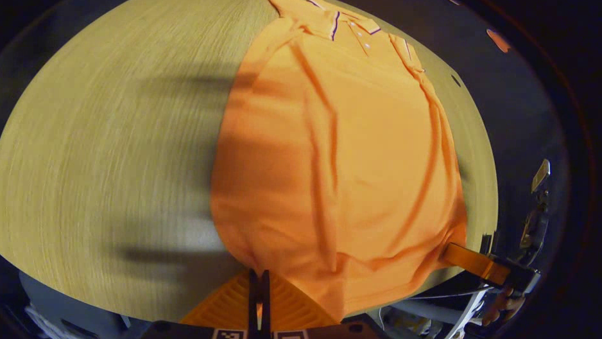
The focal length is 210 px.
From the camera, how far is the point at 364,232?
0.182 m

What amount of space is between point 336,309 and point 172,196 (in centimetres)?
18.5

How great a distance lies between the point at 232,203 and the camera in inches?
5.54

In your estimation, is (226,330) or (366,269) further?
(366,269)

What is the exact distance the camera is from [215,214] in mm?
135

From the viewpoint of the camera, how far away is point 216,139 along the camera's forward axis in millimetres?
145

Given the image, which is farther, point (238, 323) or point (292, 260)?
point (292, 260)

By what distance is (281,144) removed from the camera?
0.534 feet

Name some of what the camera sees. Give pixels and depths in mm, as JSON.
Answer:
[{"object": "wooden table", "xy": [105, 147], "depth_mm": 107}, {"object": "orange polo shirt", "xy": [343, 166], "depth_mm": 181}]

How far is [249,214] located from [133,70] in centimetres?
18.8

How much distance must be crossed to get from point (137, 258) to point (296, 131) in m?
0.175

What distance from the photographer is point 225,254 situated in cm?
13.3

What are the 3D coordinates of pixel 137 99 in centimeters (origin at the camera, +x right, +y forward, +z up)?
(-13.1, 12.3, 7.4)

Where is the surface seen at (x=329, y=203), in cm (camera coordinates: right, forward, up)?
(2.4, 16.4, -3.1)

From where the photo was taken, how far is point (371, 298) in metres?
0.179

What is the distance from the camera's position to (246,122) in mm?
157

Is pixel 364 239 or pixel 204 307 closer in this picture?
pixel 204 307

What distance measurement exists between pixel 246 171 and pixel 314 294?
0.134 meters
